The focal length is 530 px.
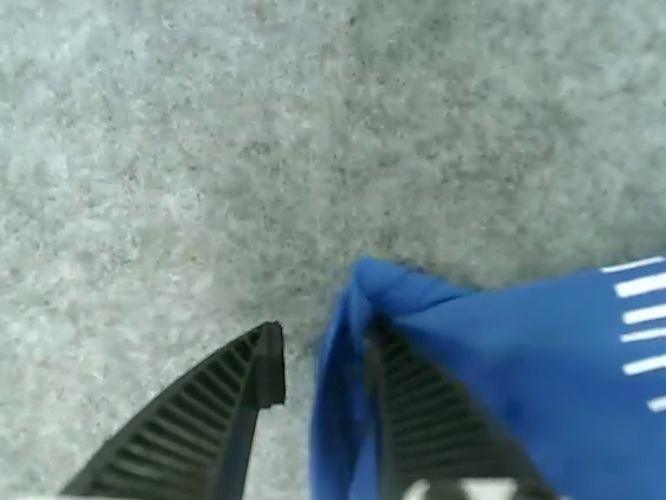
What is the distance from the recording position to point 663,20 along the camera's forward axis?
12.2 centimetres

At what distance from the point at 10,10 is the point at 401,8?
0.10 metres

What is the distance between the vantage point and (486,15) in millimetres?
124

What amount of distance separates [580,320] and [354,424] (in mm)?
56

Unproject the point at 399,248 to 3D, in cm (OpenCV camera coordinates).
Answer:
(1.6, 0.0, 12.9)

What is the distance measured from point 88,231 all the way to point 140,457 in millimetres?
69

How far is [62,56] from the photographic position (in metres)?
0.13

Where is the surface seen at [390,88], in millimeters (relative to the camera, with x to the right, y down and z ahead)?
(14, -38, 127)

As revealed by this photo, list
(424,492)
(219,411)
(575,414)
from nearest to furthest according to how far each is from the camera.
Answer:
(424,492)
(219,411)
(575,414)

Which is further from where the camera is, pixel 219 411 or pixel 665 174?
pixel 665 174

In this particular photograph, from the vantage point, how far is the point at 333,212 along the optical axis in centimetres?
13.0

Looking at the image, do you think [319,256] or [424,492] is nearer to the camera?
[424,492]

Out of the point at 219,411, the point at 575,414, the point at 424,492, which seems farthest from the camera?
the point at 575,414

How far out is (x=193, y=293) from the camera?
0.13 m

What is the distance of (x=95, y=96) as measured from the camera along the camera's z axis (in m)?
0.13

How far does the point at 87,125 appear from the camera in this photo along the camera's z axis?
132 millimetres

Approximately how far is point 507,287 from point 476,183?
0.03 meters

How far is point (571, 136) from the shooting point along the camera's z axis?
12.5cm

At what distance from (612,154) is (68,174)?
0.13 meters

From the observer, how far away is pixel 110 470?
82 millimetres

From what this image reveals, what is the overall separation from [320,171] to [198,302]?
45 millimetres

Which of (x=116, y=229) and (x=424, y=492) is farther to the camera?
(x=116, y=229)

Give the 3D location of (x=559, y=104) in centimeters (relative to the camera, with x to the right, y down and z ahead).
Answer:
(5.2, -3.3, 12.5)
